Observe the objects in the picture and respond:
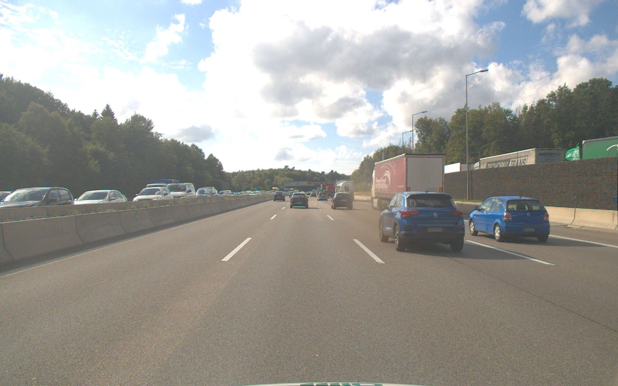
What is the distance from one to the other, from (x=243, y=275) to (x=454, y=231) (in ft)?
17.4

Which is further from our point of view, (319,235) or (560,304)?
(319,235)

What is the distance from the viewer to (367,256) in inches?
493

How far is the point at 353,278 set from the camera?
9458 millimetres

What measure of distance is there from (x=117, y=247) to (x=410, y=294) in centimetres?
905

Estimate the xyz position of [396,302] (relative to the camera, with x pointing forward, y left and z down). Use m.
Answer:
(7.25, -1.15, 1.49)

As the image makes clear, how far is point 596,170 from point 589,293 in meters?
24.9

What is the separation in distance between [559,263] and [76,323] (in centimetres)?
983

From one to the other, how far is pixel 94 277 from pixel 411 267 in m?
6.11

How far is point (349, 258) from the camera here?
39.6 ft

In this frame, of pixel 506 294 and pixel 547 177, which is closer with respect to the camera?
pixel 506 294

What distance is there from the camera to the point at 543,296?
305 inches

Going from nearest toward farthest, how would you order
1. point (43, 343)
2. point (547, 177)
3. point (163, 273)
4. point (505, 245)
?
1. point (43, 343)
2. point (163, 273)
3. point (505, 245)
4. point (547, 177)

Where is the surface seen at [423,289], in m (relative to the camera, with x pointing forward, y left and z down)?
(8.28, -1.75, 1.52)

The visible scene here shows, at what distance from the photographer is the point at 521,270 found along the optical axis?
10326 millimetres

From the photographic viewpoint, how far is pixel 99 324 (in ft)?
19.5

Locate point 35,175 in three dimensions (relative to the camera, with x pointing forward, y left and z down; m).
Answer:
(65.37, 34.99, -1.69)

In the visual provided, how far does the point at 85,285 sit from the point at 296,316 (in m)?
4.06

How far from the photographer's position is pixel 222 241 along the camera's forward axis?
630 inches

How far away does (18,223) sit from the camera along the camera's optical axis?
11.3 m

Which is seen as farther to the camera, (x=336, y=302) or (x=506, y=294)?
(x=506, y=294)

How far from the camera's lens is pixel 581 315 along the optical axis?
6.56m

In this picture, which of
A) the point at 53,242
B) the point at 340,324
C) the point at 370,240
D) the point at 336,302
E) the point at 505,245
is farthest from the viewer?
the point at 370,240
